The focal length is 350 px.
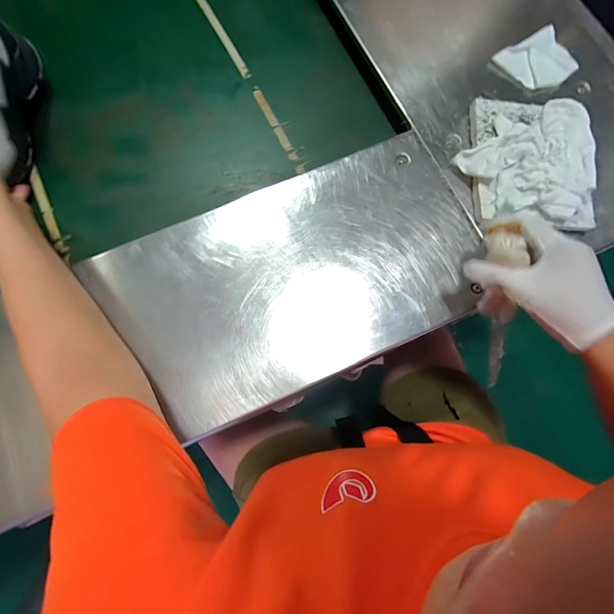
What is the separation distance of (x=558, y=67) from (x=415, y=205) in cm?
26.9

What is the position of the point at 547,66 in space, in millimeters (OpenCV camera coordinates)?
(310, -310, 455)

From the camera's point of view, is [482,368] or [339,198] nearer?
[339,198]

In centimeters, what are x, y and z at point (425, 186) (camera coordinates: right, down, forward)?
(14.4, -14.6, 42.9)

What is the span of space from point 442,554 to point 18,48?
667mm

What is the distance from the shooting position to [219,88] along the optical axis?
492 mm

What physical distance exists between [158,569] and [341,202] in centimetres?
37.3

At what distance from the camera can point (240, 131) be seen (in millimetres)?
481

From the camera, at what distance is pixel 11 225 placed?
33.6cm

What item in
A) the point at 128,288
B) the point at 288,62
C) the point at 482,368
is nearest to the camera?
the point at 128,288

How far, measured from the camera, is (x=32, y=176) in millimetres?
456

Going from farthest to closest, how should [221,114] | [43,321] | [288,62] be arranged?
[288,62]
[221,114]
[43,321]

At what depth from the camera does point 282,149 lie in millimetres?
475

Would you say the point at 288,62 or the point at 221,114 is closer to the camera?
the point at 221,114

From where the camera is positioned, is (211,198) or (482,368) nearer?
(211,198)

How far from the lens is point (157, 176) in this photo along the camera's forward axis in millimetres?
455

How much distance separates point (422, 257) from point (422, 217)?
0.05m

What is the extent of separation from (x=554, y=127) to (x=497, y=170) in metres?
0.09

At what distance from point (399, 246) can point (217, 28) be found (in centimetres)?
43.4

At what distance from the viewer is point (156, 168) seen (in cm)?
45.7

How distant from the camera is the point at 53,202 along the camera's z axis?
0.45 metres

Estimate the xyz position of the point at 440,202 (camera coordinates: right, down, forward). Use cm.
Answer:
(16.0, -12.6, 42.4)

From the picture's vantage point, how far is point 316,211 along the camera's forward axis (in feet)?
1.37
